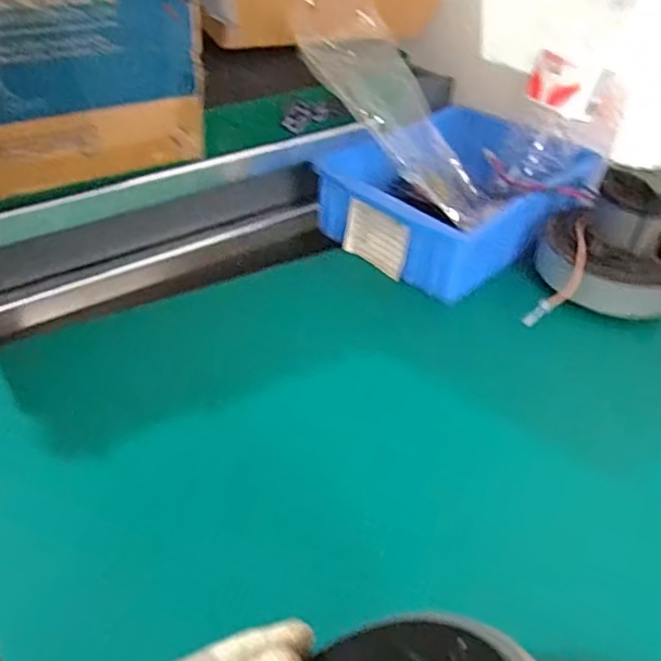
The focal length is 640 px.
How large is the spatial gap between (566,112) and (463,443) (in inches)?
12.23

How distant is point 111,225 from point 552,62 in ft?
1.362

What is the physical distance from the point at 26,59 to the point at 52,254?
206 mm

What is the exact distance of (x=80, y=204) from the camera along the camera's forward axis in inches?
20.01

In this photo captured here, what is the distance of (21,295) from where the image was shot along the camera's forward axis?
1.707 feet

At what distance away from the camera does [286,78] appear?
2.086ft

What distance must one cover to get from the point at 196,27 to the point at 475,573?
16.72 inches

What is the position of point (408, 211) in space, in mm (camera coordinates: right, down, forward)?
(66, -101, 543)

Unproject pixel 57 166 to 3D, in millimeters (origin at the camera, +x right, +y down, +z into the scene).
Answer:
(-165, -99, 385)

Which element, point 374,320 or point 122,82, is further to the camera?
point 374,320

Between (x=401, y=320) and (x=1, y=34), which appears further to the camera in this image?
(x=401, y=320)

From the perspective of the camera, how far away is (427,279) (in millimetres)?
546

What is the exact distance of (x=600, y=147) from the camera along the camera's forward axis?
61.5 cm

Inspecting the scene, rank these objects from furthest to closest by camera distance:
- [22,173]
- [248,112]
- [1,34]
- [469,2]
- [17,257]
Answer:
[469,2]
[248,112]
[17,257]
[22,173]
[1,34]

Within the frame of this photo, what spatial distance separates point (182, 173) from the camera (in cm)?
55.3

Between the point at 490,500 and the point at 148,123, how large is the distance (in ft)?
1.245

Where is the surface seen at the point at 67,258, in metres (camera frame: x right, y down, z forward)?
(-0.219, -0.060, 0.531)

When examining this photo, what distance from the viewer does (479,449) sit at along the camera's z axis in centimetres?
54.4

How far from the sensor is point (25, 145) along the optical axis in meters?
0.369

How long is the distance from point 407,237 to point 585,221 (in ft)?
0.529

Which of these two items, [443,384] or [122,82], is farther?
[443,384]

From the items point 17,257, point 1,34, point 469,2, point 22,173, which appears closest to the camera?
point 1,34

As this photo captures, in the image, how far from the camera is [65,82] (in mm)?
360
